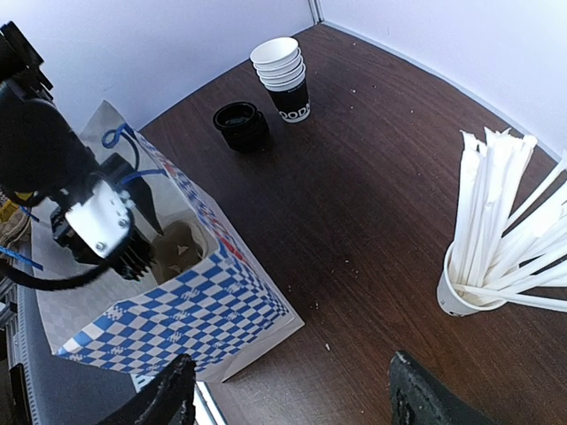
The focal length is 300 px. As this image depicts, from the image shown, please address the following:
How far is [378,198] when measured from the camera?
1.513 ft

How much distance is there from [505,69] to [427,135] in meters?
0.219

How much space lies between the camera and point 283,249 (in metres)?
0.461

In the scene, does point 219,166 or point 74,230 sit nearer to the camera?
point 74,230

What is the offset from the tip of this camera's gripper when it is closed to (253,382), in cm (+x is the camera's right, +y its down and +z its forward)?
(-4.9, 18.2, 27.6)

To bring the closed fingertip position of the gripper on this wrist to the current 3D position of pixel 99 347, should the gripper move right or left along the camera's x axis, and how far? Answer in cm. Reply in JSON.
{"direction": "left", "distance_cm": 13.2}

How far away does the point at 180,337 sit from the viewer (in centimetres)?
20.9

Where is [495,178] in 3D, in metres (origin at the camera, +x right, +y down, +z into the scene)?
(0.173, -0.027, 0.209)

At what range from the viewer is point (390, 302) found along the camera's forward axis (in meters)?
0.377

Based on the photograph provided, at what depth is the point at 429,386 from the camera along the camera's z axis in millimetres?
66

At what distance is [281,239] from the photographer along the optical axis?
1.546 ft

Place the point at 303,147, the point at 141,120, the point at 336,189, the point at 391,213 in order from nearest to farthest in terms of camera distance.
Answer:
the point at 391,213 → the point at 336,189 → the point at 303,147 → the point at 141,120

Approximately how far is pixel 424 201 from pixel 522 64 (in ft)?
1.082

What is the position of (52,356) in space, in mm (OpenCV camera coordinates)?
(-508, 315, 457)

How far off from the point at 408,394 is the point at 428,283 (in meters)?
0.342

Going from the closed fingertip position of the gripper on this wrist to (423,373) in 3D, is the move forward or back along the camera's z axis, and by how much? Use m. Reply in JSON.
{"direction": "back", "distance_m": 0.019}

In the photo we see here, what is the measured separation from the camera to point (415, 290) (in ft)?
1.231

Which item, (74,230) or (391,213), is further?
(391,213)

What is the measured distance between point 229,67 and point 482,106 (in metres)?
0.699

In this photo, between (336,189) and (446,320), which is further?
(336,189)

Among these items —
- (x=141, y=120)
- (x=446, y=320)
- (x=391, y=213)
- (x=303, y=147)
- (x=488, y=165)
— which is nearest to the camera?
(x=488, y=165)

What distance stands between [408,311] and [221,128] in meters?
0.443

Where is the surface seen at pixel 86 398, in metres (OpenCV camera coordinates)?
(-0.376, 0.351, 0.395)

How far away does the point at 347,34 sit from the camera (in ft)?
2.443

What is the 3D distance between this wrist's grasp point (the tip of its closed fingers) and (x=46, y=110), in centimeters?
18.6

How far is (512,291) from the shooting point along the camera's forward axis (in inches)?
8.99

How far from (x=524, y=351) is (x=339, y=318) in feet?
0.888
